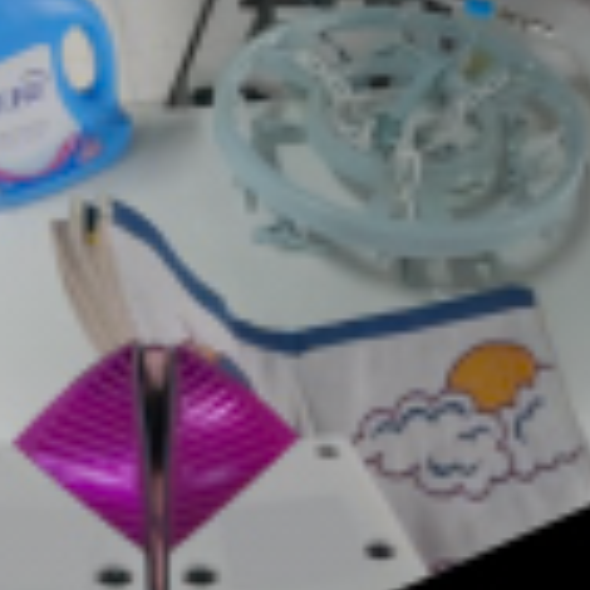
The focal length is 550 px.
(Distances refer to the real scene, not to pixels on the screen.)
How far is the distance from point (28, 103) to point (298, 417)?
0.29 meters

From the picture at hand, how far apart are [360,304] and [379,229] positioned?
6.9cm

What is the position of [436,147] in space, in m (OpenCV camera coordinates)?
(0.116, -0.109, 0.418)

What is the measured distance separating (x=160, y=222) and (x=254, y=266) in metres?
0.09

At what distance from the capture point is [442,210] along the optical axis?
1.158 feet

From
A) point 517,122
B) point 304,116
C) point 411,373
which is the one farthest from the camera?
point 517,122

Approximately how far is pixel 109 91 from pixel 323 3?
0.75m

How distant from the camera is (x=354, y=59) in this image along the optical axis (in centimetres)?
46.9

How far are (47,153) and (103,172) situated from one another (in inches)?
2.38

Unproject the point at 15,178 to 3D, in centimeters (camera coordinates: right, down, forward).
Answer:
(-22.2, -8.7, 39.2)

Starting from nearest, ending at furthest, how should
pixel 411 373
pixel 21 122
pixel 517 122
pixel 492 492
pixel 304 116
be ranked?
1. pixel 492 492
2. pixel 411 373
3. pixel 21 122
4. pixel 304 116
5. pixel 517 122

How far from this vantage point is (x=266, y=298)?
378 mm

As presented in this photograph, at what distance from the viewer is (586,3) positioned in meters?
0.94

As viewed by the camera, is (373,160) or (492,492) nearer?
(492,492)

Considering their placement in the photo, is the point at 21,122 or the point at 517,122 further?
the point at 517,122

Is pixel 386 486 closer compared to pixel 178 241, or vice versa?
pixel 386 486

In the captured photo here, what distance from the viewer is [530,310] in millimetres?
364

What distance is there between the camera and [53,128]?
382 mm

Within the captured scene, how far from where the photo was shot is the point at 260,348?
344mm

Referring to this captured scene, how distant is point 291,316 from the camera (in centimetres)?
37.0

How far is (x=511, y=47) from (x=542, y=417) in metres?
0.35

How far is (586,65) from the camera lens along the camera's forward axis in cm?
47.6

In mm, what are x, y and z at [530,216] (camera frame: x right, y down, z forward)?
(156, -40, 335)
